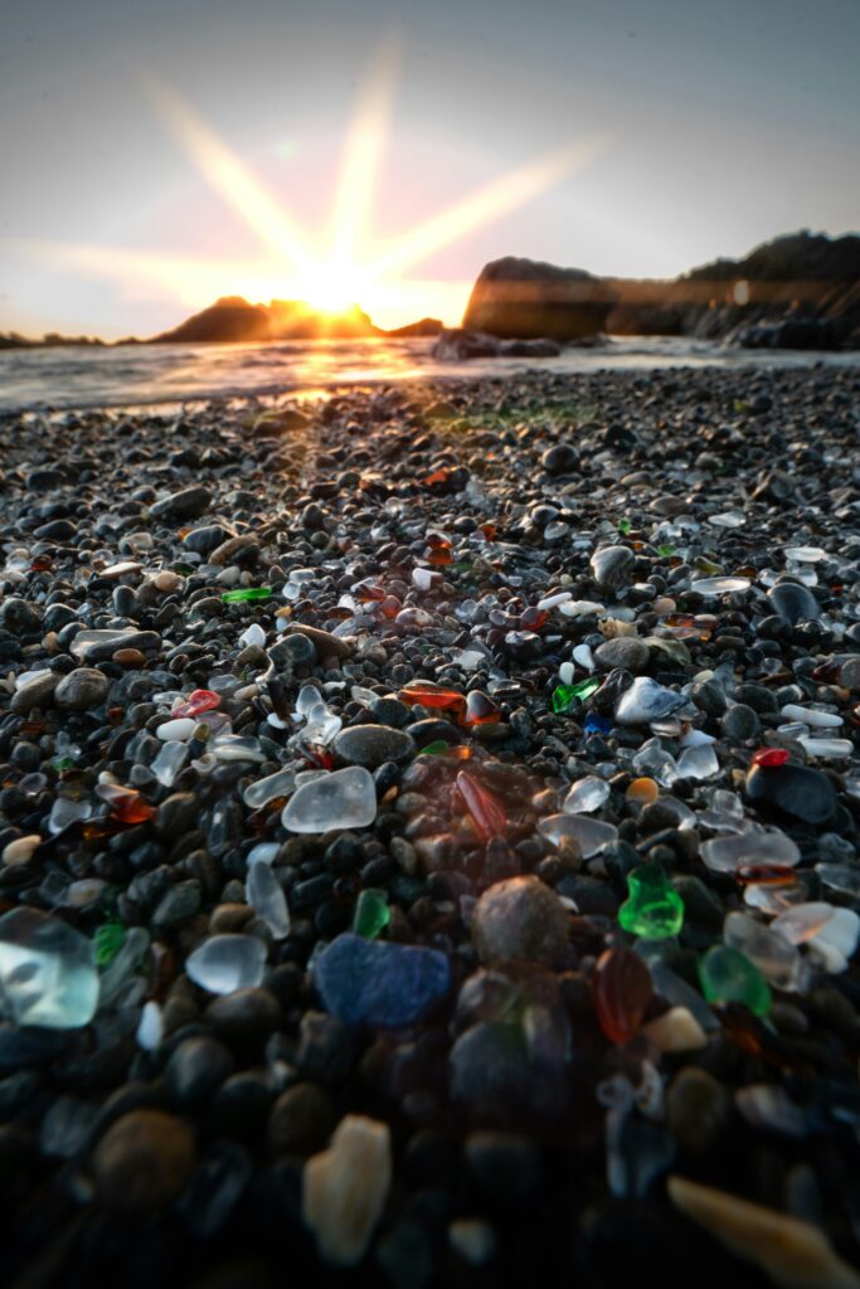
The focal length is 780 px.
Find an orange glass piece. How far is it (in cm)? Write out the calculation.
Pixel: (621, 992)
Opposite edges: (621, 949), (621, 1042)
Apparent span = 1042 − 949 = 93 px
Physical span ≈ 1.5 cm
Depth = focal length × physical span / apparent span = 780 × 1.5 / 93 = 12.6 cm
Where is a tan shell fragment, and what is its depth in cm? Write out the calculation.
Pixel: (346, 1188)
Opposite edges: (331, 1264), (364, 1117)
Apparent span = √((364 − 331)² + (1264 − 1117)²) = 151 px
Physical span ≈ 2.0 cm
Depth = focal length × physical span / apparent span = 780 × 2.0 / 151 = 10.3 cm
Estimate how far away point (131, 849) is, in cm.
16.4
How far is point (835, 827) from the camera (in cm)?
16.7
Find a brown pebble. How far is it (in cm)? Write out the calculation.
Pixel: (144, 1162)
Opposite edges: (102, 1202), (183, 1120)
Apparent span = √((183 − 102)² + (1202 − 1120)²) = 115 px
Physical span ≈ 1.6 cm
Depth = focal length × physical span / apparent span = 780 × 1.6 / 115 = 10.9 cm
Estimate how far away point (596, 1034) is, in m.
0.123
